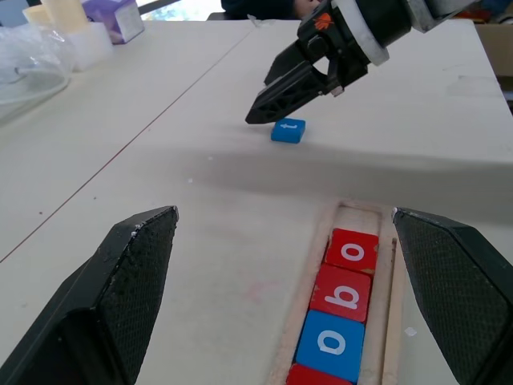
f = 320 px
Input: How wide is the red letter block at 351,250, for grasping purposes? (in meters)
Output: approximately 0.030 meters
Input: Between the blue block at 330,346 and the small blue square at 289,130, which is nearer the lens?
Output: the blue block
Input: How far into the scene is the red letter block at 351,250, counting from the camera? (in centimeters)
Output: approximately 20.8 centimeters
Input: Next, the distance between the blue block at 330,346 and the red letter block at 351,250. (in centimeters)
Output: approximately 6.6 centimeters
